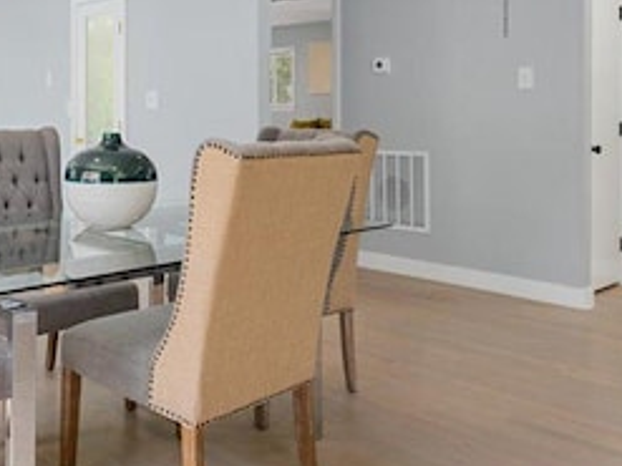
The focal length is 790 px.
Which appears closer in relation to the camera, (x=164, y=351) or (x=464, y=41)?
(x=164, y=351)

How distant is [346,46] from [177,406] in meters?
4.22

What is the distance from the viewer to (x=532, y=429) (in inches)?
124

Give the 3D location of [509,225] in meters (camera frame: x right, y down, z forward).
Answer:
(1.13, -0.08, 5.18)

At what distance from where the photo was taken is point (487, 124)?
17.0 feet

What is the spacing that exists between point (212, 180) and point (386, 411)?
1.64 meters

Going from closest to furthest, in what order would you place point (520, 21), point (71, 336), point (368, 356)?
1. point (71, 336)
2. point (368, 356)
3. point (520, 21)

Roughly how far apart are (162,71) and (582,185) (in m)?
2.62

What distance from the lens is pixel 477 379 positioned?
3.65 m

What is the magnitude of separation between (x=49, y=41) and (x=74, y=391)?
4.65 meters

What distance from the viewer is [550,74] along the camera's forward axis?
16.0ft

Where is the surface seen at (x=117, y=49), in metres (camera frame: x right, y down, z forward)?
(-1.43, -1.36, 5.64)

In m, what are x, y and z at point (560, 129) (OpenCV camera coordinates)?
(1.36, -0.62, 4.89)

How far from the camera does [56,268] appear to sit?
82.4 inches

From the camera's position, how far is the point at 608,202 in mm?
5493

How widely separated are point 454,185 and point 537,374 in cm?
184

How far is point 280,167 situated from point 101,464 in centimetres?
125

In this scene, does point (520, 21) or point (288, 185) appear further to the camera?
point (520, 21)

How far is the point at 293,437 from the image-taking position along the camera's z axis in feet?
9.51

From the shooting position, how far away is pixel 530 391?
354 centimetres

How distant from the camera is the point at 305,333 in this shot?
2.26 metres

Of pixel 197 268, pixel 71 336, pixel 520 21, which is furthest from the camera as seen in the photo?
pixel 520 21

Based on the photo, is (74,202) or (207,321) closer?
(207,321)
